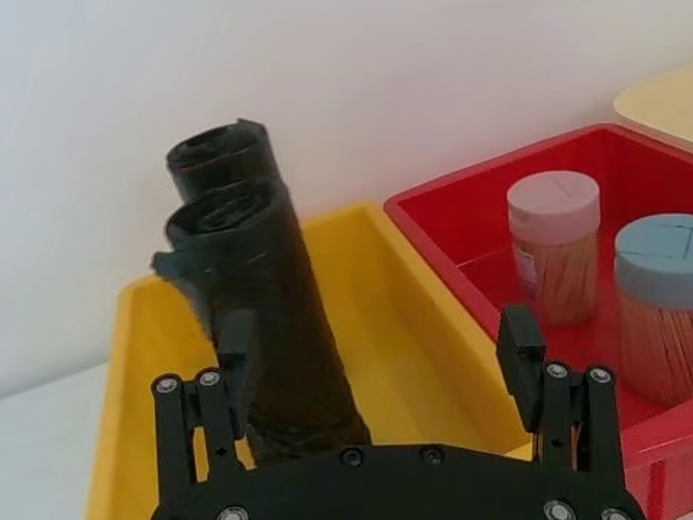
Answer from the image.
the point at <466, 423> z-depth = 29.9 centimeters
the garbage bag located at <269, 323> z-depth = 20.6 centimeters
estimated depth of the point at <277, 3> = 34.4 centimeters
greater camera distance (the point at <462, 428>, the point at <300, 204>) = the point at <300, 204>
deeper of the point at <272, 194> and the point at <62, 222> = the point at <62, 222>
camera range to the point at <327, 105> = 38.2 centimeters
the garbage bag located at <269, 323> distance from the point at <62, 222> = 24.1 centimeters
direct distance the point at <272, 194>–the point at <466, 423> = 17.0 centimeters
